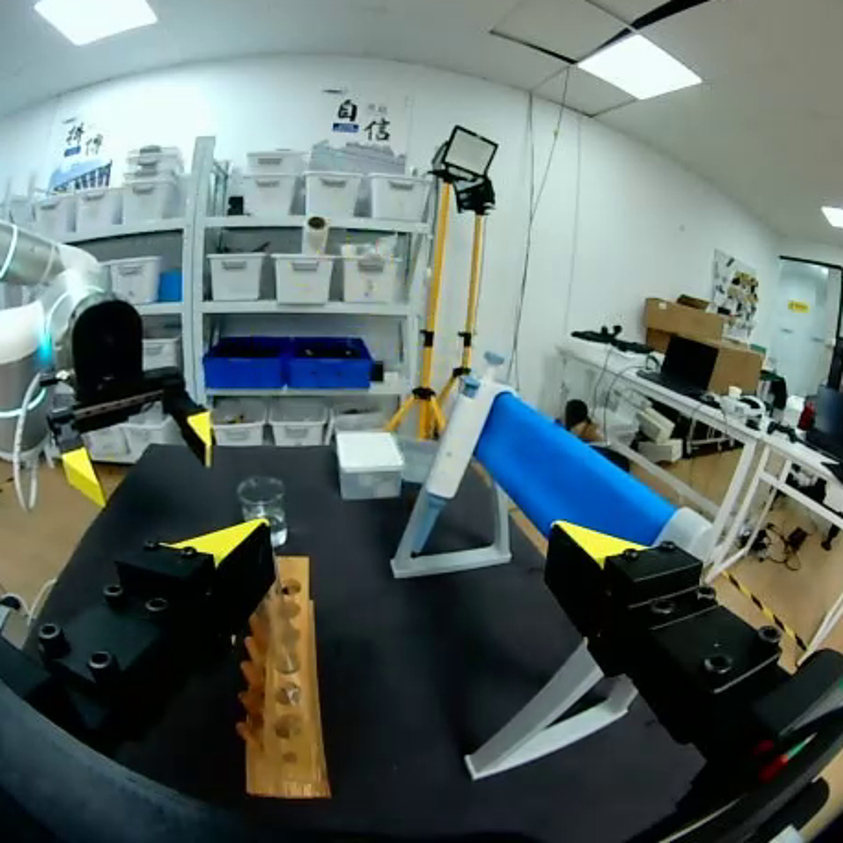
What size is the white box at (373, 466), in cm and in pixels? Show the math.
Actual span ≈ 10.5 cm
Endpoints: (339, 466), (404, 466)
Apparent span = 404 − 339 = 65 px
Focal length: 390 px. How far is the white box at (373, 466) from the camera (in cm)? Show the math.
Depth = focal length × actual span / apparent span = 390 × 10.5 / 65 = 63.0 cm
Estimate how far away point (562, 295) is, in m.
2.678
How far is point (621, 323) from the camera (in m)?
2.882
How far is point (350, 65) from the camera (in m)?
1.839
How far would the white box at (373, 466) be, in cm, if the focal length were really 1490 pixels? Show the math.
Depth = focal length × actual span / apparent span = 1490 × 10.5 / 65 = 240.7 cm
